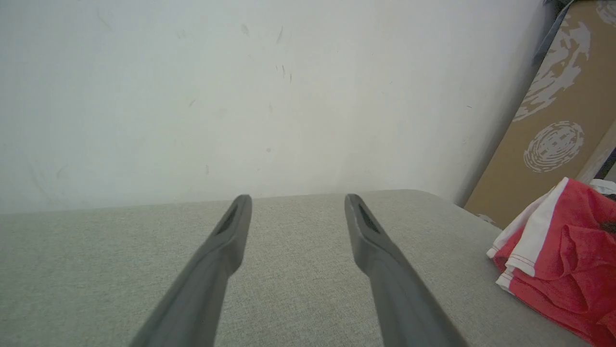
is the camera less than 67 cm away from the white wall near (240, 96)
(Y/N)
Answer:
Y.
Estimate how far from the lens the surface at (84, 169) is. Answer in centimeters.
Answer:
38.8
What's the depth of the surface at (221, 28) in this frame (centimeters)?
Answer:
38.5
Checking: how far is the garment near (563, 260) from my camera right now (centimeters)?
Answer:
25.4
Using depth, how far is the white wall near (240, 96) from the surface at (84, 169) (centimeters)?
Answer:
29.5
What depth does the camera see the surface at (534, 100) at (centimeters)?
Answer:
77.1
